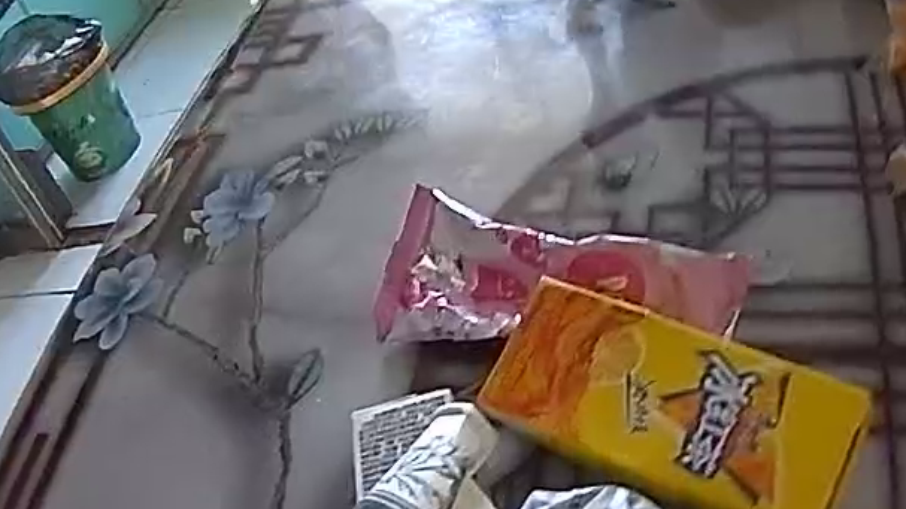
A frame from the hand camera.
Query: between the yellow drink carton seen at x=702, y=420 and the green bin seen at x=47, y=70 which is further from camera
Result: It's the green bin.
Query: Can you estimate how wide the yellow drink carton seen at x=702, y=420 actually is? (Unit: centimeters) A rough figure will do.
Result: I'd say 6 cm.
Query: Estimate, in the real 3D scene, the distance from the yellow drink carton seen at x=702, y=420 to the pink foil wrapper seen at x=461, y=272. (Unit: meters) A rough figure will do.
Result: That's roughly 0.15 m.
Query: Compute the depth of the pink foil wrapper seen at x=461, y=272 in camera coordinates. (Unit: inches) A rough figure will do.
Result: 16 in or so.
